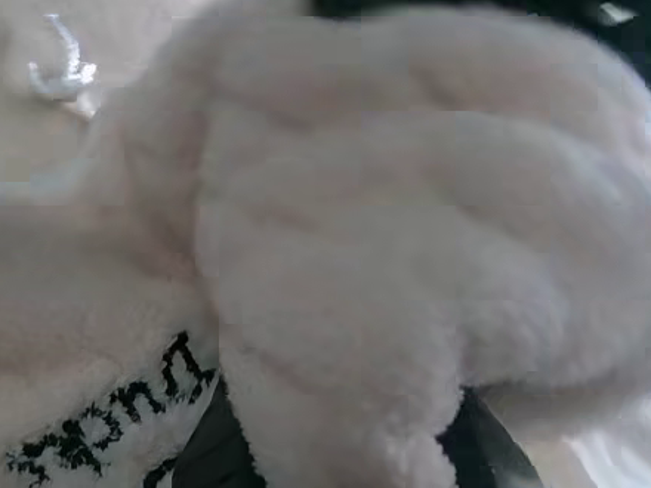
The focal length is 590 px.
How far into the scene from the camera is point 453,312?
58mm

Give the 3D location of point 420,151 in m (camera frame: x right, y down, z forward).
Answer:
(0.010, -0.010, 0.064)

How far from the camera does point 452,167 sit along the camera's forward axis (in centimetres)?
6.3

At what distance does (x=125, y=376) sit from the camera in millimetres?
92

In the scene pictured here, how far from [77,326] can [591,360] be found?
7.5 centimetres

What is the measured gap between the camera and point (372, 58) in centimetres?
7.2

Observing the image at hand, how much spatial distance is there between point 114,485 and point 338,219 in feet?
0.196

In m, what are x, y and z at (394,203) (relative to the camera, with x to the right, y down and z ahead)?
(0.007, -0.004, 0.062)

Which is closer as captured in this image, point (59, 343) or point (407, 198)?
point (407, 198)

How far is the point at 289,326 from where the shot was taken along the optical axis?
0.057 m

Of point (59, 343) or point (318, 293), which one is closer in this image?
point (318, 293)

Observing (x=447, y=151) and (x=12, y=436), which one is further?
(x=12, y=436)

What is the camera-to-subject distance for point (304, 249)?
6.1 cm

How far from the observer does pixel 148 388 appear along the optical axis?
92 millimetres

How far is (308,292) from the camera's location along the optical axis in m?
0.058

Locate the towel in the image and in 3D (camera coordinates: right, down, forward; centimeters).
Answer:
[385, 262], at (0.6, 0.2, 5.9)

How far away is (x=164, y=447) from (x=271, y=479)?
0.039m
